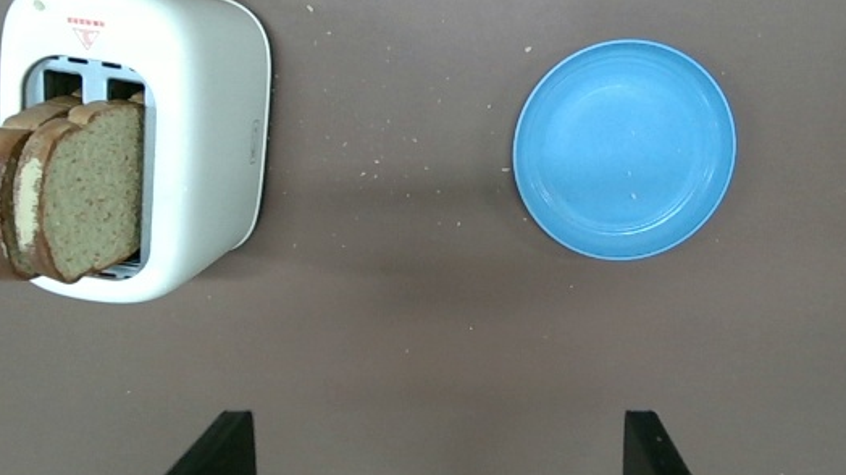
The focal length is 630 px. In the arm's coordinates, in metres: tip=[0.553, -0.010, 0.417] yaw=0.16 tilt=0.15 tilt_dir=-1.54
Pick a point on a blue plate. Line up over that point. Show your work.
Blue plate: at (625, 130)
Where the gripper would land: (478, 142)
Error right in the picture ≈ 0.134 m
Error up in the picture ≈ 0.010 m
Picture right, in the arm's axes = (cos(yaw), sin(yaw)) = (cos(0.16), sin(0.16)) = (0.987, 0.159)
Picture up, in the arm's axes = (-sin(yaw), cos(yaw)) = (-0.159, 0.987)
Move = error right × picture right + error up × picture up = 0.134 × (0.987, 0.159) + 0.010 × (-0.159, 0.987) = (0.131, 0.031) m
New position = tip + move = (0.553, -0.010) + (0.131, 0.031) = (0.684, 0.021) m
Length of the move = √(0.131² + 0.031²) = 0.135 m
Lined up already (within 0.02 m)? 0.135 ≥ 0.02, so no
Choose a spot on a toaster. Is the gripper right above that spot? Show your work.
Toaster: at (176, 42)
Where the gripper would land: (478, 142)
Error right in the picture ≈ -0.191 m
Error up in the picture ≈ 0.099 m
Picture right, in the arm's axes = (cos(yaw), sin(yaw)) = (cos(0.16), sin(0.16)) = (0.987, 0.159)
Picture up, in the arm's axes = (-sin(yaw), cos(yaw)) = (-0.159, 0.987)
Move = error right × picture right + error up × picture up = -0.191 × (0.987, 0.159) + 0.099 × (-0.159, 0.987) = (-0.204, 0.067) m
New position = tip + move = (0.553, -0.010) + (-0.204, 0.067) = (0.349, 0.057) m
Length of the move = √((-0.204)² + 0.067²) = 0.215 m
Lined up (within 0.02 m)? 0.215 ≥ 0.02, so no
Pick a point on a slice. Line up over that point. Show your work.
Slice: at (79, 170)
Where the gripper would land: (478, 142)
Error right in the picture ≈ -0.238 m
Error up in the picture ≈ 0.024 m (measured in the arm's xy plane; from this camera angle, the point appears below the landing spot)
Picture right, in the arm's axes = (cos(yaw), sin(yaw)) = (cos(0.16), sin(0.16)) = (0.987, 0.159)
Picture up, in the arm's axes = (-sin(yaw), cos(yaw)) = (-0.159, 0.987)
Move = error right × picture right + error up × picture up = -0.238 × (0.987, 0.159) + 0.024 × (-0.159, 0.987) = (-0.239, -0.014) m
New position = tip + move = (0.553, -0.010) + (-0.239, -0.014) = (0.314, -0.024) m
Length of the move = √((-0.239)² + (-0.014)²) = 0.239 m
Lined up already (within 0.02 m)? 0.239 ≥ 0.02, so no
